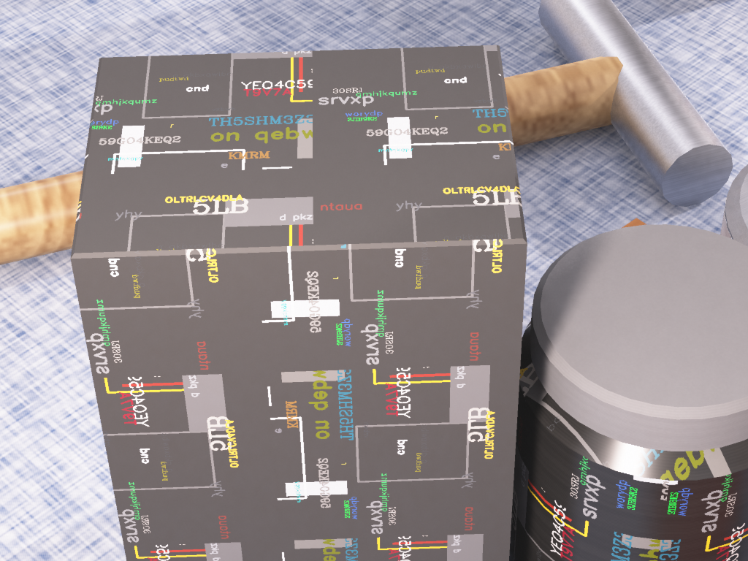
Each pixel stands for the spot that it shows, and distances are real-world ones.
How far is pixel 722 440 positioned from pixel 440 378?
70 mm

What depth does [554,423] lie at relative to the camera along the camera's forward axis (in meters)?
0.419

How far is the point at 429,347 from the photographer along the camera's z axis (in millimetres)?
380

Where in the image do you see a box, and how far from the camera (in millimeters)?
(305, 302), 370 millimeters

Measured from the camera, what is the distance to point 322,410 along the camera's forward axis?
0.393 metres

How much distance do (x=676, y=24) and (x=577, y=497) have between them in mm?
313

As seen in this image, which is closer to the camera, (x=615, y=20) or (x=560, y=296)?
(x=560, y=296)

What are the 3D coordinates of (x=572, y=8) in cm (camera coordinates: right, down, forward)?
(7.4, -10.2, 65.4)

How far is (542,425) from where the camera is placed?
0.421 m

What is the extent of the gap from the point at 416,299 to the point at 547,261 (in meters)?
0.224

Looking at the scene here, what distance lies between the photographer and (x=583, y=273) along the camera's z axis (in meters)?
0.430

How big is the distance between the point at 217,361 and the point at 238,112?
0.187ft

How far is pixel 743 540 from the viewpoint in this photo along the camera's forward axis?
431 millimetres

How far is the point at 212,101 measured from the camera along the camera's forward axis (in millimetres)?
396

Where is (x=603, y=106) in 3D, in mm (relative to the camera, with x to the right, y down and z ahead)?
(82, -62, 623)

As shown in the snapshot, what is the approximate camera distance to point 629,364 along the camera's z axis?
1.336 ft

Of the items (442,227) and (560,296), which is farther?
(560,296)

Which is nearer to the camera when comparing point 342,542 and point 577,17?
point 342,542
